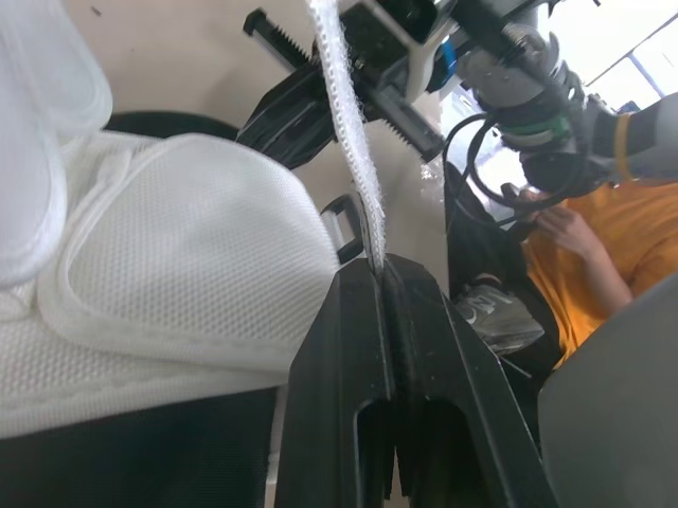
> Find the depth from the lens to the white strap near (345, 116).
74 millimeters
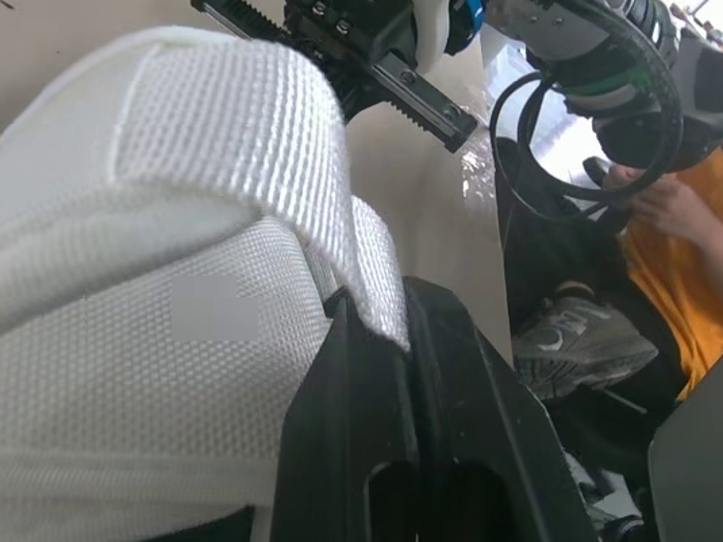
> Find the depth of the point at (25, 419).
79 millimeters
